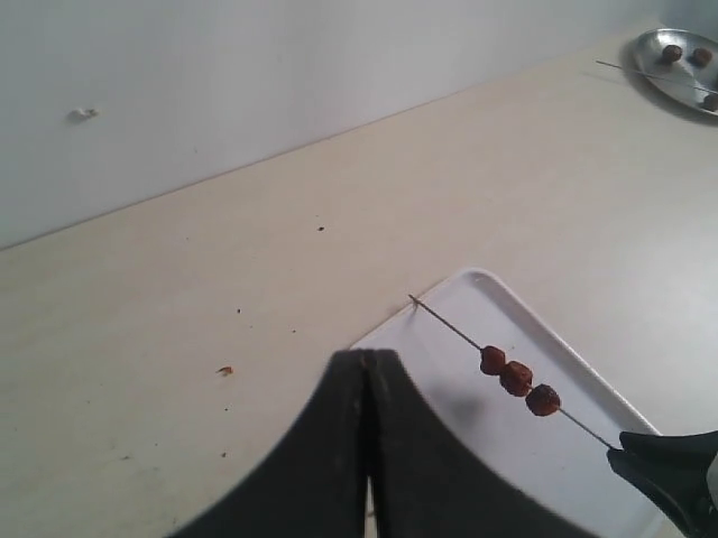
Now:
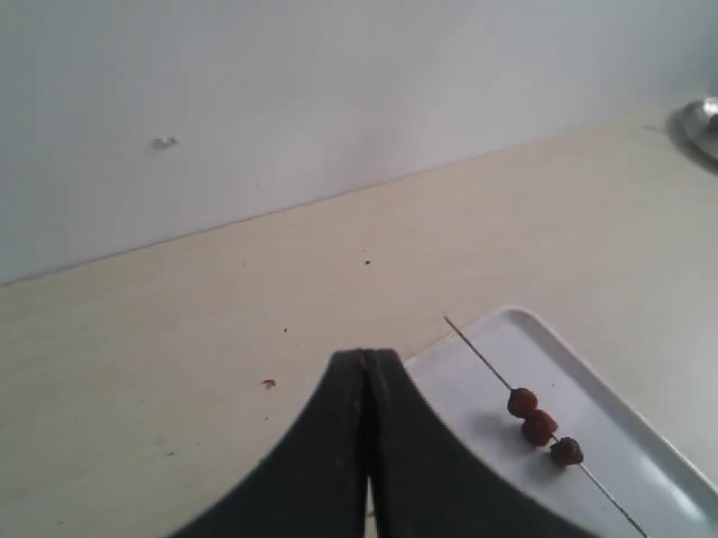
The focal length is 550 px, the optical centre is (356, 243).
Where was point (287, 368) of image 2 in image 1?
[245, 353]
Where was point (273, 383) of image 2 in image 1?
[229, 371]
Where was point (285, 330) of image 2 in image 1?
[238, 310]
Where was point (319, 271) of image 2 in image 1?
[271, 242]
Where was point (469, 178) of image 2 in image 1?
[423, 127]
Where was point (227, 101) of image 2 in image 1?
[152, 63]
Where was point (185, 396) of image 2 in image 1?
[136, 393]
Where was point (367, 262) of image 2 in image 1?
[320, 229]
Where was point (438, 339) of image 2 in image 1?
[398, 308]
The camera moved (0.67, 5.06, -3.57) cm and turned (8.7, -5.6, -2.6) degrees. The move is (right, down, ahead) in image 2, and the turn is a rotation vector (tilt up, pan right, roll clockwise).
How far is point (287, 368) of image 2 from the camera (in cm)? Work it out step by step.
Same point in image 1: (245, 353)
Lens distortion: small
Corrected for the turn = (245, 353) rotated by (-8.7, 5.6, 2.6) degrees = (290, 437)
Shift in y = 437 - 368 = 69 px
Pixels from centre = 437 - 243 = 194 px
Depth = (focal length × move down - pixels from centre × move ahead) / shift = (550 × 5.06 - 194 × (-3.57)) / 69 = (2783 - (-692.58)) / 69 = 3475.58 / 69 = 50.4 cm
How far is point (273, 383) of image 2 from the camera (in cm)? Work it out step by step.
Same point in image 1: (229, 371)
Lens distortion: small
Corrected for the turn = (229, 371) rotated by (-8.7, 5.6, 2.6) degrees = (272, 455)
Shift in y = 455 - 383 = 72 px
Pixels from centre = 455 - 243 = 212 px
Depth = (focal length × move down - pixels from centre × move ahead) / shift = (550 × 5.06 - 212 × (-3.57)) / 72 = (2783 - (-756.84)) / 72 = 3539.84 / 72 = 49.2 cm
